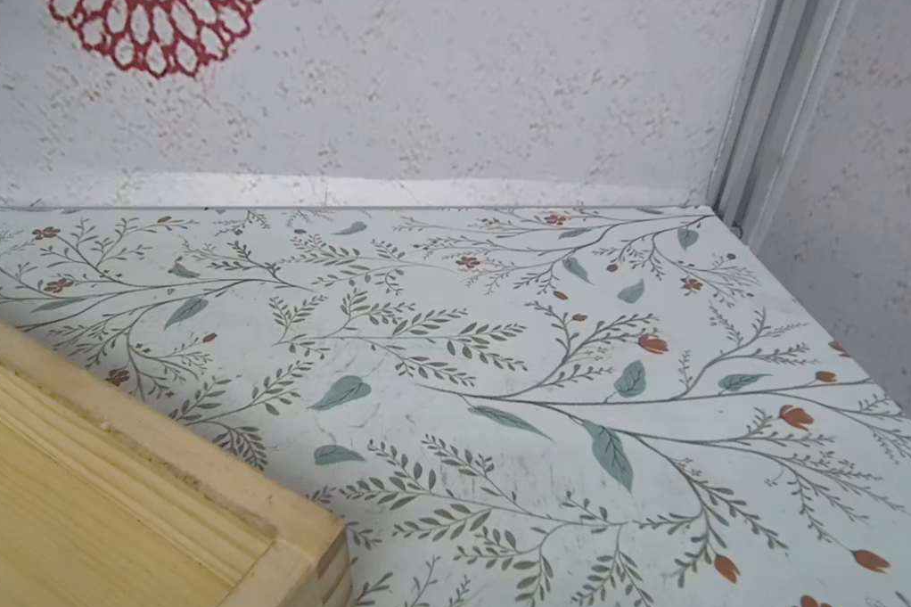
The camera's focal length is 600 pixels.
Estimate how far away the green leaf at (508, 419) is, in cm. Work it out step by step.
Physical size ≈ 3.4 cm
Edges: (471, 407), (540, 430)
Apparent size = √((540 - 471)² + (430 - 407)²) = 73 px
Distance = focal length × physical size / apparent size = 600 × 3.4 / 73 = 27.9 cm
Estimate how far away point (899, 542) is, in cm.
23.6
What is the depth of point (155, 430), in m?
0.204
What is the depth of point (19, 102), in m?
0.475
